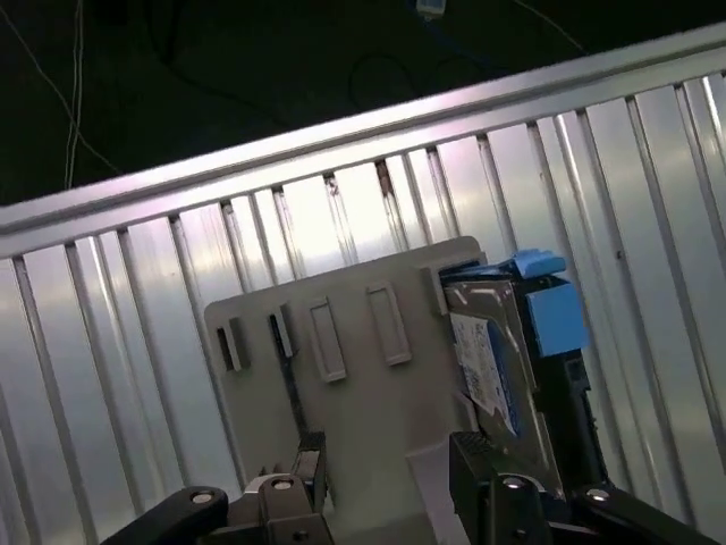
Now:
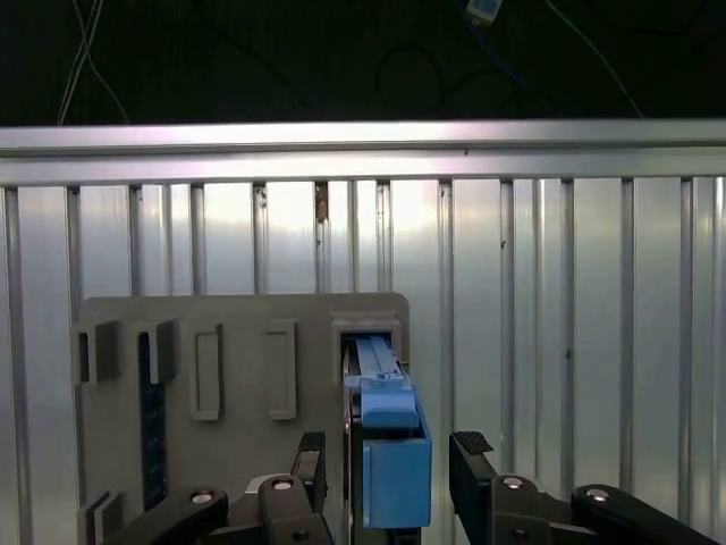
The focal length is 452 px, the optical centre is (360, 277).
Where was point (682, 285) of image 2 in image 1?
[698, 173]
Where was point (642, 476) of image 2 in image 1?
[710, 340]
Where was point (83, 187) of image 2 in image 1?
[182, 213]
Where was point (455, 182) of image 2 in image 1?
[489, 134]
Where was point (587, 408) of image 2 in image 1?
[647, 294]
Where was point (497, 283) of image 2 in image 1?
[545, 208]
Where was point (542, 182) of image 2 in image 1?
[560, 117]
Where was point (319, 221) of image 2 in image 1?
[384, 195]
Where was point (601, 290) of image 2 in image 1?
[632, 193]
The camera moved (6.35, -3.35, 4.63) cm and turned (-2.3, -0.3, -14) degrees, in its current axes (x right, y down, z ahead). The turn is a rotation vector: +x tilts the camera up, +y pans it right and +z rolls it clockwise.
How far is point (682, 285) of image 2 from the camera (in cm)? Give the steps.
In image 1: (698, 173)
Lens distortion: small
Without the rotation = (698, 173) rotated by (2.3, 0.3, 14) degrees = (721, 240)
Shift in y = 240 - 285 = -45 px
Pixels from centre = 240 - 277 = -37 px
Depth = (focal length · move down - pixels from centre · move ahead) / shift = (452 · (-3.35) - (-37) · 4.63) / (-45) = (-1514.2 - (-171.31)) / (-45) = -1342.89 / (-45) = 29.8 cm
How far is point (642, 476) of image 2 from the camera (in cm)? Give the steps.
In image 1: (710, 340)
Lens distortion: small
Without the rotation = (710, 340) rotated by (2.3, 0.3, 14) degrees = (687, 405)
Shift in y = 405 - 476 = -71 px
Pixels from centre = 405 - 277 = 128 px
Depth = (focal length · move down - pixels from centre · move ahead) / shift = (452 · (-3.35) - 128 · 4.63) / (-71) = (-1514.2 - 592.64) / (-71) = -2106.84 / (-71) = 29.7 cm
